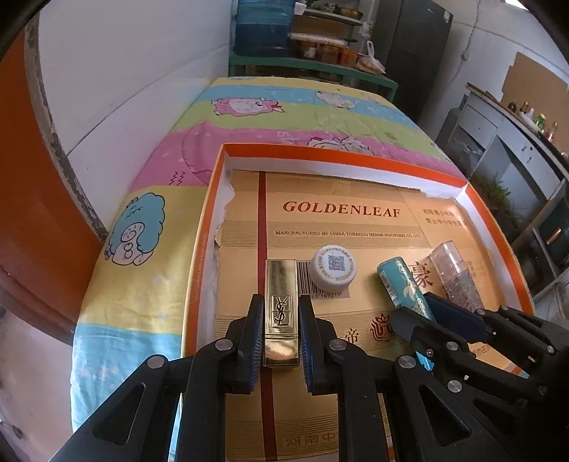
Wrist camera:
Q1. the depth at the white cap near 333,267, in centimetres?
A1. The depth is 13.4cm.

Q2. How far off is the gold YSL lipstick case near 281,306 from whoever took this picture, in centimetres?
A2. Close to 11.1cm.

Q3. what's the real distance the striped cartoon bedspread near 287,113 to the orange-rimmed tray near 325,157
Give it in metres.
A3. Roughly 0.175m in a straight line.

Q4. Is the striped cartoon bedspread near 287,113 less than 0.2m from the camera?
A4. Nope

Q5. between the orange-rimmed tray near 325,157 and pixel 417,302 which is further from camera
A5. My answer is the orange-rimmed tray near 325,157.

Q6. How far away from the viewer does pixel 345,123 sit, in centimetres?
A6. That's 32.8cm.

